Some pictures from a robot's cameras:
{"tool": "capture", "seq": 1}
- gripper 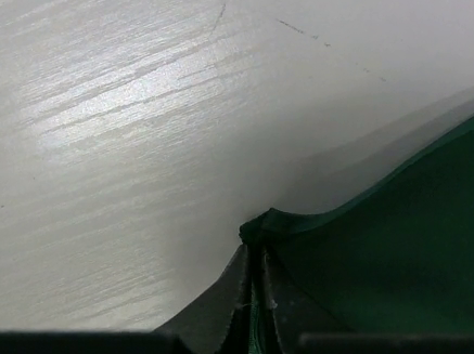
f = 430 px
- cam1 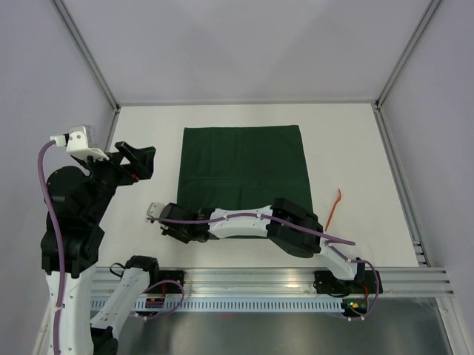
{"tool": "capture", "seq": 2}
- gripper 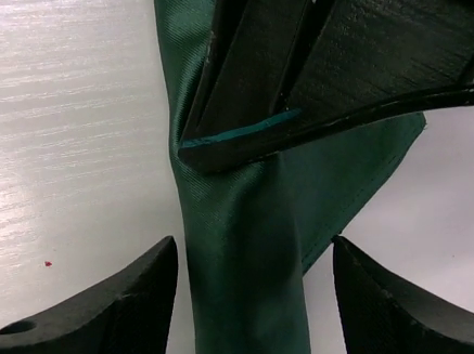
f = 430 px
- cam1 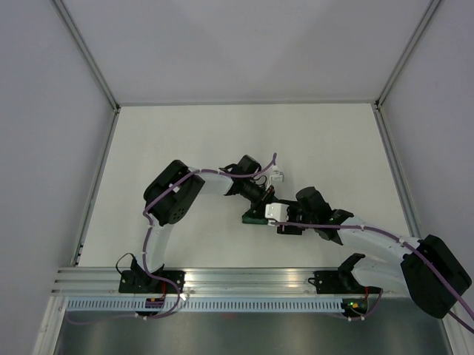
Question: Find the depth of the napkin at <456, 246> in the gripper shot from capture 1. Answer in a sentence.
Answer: That's 149 mm.

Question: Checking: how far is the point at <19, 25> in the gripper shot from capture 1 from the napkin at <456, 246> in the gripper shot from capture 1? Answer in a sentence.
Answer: That's roughly 167 mm.

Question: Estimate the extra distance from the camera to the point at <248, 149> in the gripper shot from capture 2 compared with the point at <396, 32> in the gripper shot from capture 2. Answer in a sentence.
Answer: Depth difference is 32 mm.

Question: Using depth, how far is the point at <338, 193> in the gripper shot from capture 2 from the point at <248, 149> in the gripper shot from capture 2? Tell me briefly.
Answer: 67 mm or so.

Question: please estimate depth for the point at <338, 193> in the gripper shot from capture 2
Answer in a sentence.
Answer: Its depth is about 171 mm.

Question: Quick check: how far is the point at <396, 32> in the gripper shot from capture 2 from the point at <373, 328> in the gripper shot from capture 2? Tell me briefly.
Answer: approx 65 mm

